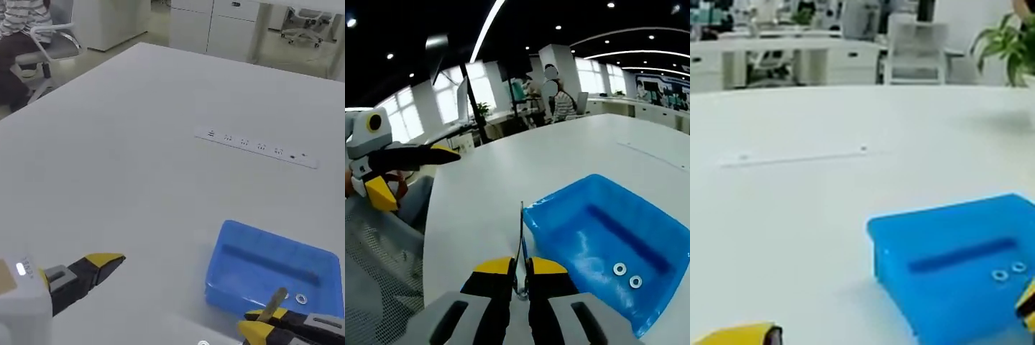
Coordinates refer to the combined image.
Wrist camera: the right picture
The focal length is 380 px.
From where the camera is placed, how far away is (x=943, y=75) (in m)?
2.96

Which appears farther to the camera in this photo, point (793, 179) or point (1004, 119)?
point (1004, 119)

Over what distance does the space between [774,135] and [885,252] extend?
0.47m

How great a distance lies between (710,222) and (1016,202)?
336 mm

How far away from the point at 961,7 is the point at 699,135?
10.277ft

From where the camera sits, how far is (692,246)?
0.36 m

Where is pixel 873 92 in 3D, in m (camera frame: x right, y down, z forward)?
(0.028, -0.233, 1.085)

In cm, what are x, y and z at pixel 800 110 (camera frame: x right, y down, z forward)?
(-14.7, -14.1, 85.7)

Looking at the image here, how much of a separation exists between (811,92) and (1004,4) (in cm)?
250.9

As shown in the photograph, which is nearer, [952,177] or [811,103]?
[952,177]

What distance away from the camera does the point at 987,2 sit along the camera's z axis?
9.125 ft

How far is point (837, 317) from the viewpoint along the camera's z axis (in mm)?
280

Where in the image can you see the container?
(926, 283)

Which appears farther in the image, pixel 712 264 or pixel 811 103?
pixel 811 103

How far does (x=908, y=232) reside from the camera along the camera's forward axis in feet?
1.07

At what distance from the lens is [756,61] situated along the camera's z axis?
14.596 ft

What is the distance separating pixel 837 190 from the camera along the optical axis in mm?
490

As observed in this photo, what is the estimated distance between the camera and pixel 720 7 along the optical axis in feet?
16.20
